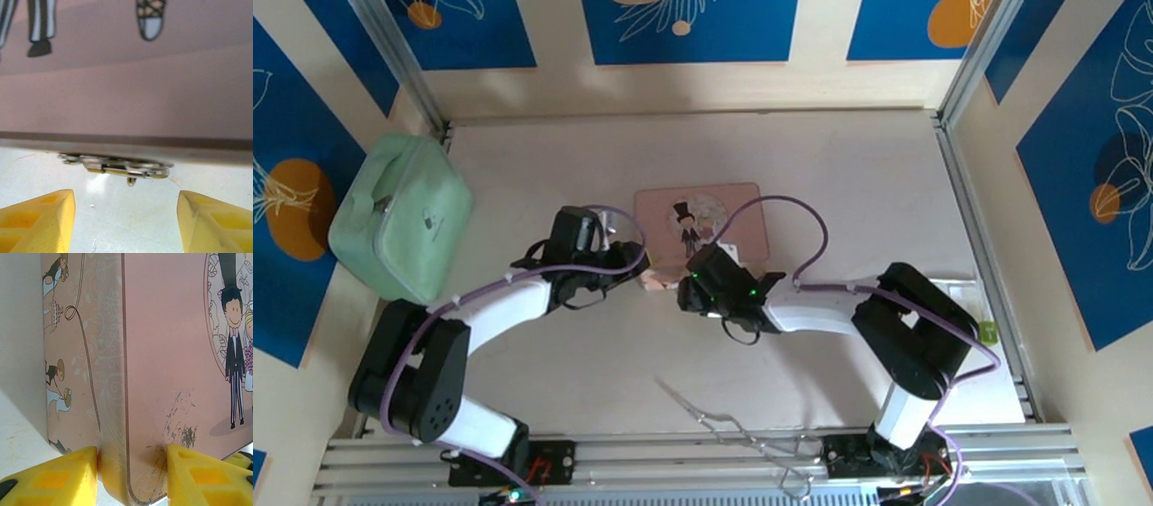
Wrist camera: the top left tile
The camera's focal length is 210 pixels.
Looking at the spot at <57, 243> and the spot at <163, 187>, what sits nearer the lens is the spot at <57, 243>.
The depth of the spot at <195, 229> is 73 mm.
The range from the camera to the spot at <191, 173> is 110 mm.
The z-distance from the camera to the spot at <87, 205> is 130 mm.
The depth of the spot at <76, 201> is 133 mm.
